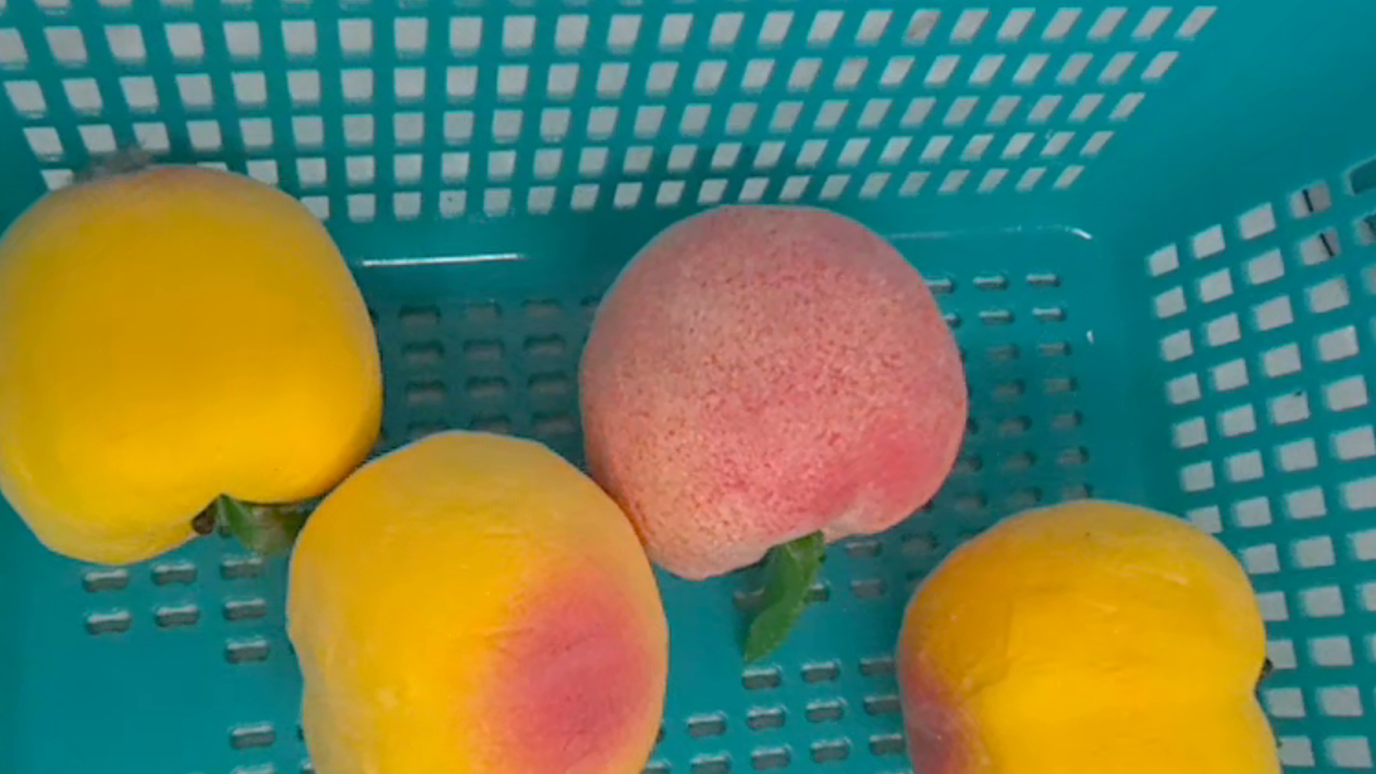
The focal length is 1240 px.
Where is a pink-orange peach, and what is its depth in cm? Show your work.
Position in the image: (777, 379)
Opposite edges: (583, 429), (948, 328)
Apparent size = √((948 - 583)² + (429 - 328)²) = 379 px
True size ≈ 7.6 cm
Depth = focal length × true size / apparent size = 1240 × 7.6 / 379 = 24.9 cm
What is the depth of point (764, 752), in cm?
29.9
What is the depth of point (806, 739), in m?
0.299
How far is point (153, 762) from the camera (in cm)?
27.7
